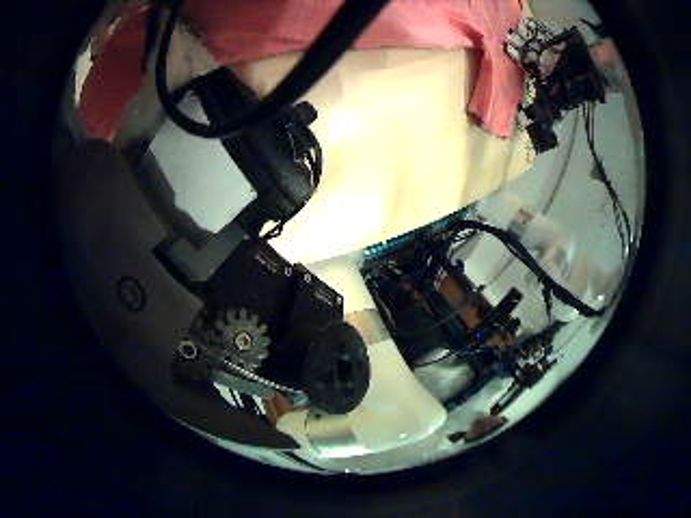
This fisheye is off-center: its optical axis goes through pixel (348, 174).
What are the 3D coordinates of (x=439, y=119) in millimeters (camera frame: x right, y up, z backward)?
(102, 61, -162)

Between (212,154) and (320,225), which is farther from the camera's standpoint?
(320,225)

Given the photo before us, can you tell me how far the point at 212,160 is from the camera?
0.349 ft

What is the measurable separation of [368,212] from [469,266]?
1.71m

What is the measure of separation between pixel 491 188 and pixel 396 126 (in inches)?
13.16

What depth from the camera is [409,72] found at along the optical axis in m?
0.13

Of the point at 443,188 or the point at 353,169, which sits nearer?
the point at 353,169

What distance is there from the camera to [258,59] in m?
0.09

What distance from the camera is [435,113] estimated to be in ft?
0.51

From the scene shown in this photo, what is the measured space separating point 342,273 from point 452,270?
238 mm

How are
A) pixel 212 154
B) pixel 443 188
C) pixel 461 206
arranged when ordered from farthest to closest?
pixel 461 206 → pixel 443 188 → pixel 212 154

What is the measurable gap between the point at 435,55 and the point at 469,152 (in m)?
0.15

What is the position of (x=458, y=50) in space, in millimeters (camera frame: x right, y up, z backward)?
(124, 140, -130)

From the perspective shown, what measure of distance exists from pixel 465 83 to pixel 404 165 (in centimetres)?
12.9

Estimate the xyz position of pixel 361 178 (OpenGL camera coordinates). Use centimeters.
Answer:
(1.3, -0.3, -16.2)

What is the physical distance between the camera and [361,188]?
0.551ft

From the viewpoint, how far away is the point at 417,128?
0.518 feet

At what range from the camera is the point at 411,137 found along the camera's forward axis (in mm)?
160

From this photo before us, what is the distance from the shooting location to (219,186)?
117 millimetres

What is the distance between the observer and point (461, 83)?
0.15 meters

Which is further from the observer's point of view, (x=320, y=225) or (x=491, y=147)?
(x=491, y=147)

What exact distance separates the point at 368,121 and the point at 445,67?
0.358 ft

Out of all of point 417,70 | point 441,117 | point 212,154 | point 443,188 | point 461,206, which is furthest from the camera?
point 461,206
